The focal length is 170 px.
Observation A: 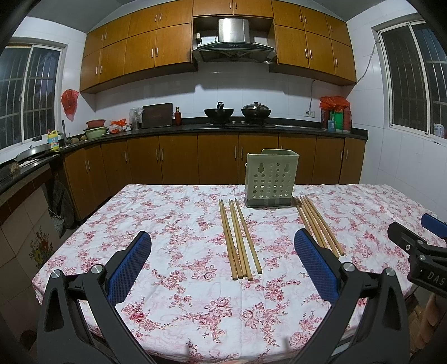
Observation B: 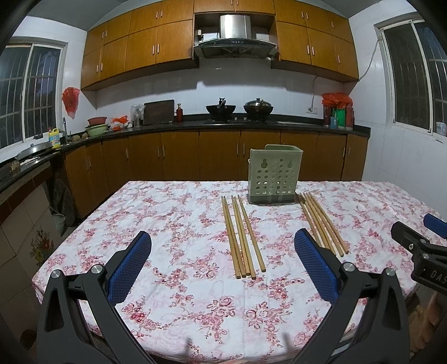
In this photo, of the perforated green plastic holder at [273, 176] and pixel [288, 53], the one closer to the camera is the perforated green plastic holder at [273, 176].
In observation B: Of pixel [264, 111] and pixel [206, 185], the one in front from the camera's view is pixel [206, 185].
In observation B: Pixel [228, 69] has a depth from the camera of 179 cm.
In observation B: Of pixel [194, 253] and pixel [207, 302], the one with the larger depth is pixel [194, 253].
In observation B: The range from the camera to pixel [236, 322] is 16 cm.
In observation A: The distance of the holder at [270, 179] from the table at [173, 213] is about 26 cm.
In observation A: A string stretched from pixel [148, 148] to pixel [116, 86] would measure 131 cm.
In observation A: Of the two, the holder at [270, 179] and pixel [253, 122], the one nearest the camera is the holder at [270, 179].
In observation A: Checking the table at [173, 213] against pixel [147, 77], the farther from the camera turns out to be pixel [147, 77].
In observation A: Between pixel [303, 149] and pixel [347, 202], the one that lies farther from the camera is pixel [303, 149].
